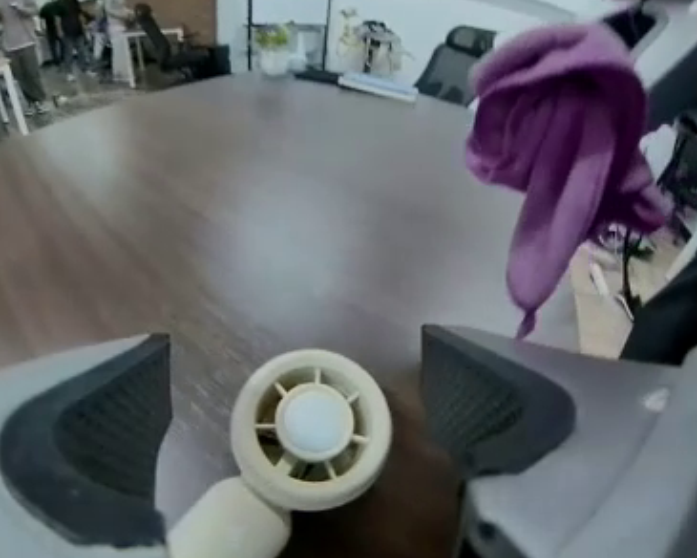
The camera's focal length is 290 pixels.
* **distance the fan at (312, 423) to the spot at pixel (111, 27):** 4.67 metres.
* **distance the spot at pixel (90, 222) to the spot at pixel (463, 142):** 0.60 metres.
* **distance the spot at pixel (132, 88) to the spot at pixel (482, 14):** 4.11 metres.
* **distance the spot at pixel (165, 77) to the spot at pixel (65, 341):** 4.34 metres.
* **distance camera to the spot at pixel (111, 27):** 1.95 metres.
* **the fan at (312, 423) z distance from camera:** 0.13 metres.
* **closer one (the spot at pixel (90, 222), the spot at pixel (132, 88)):** The spot at pixel (90, 222).
* **the spot at pixel (482, 14) z distance from camera:** 1.98 metres.
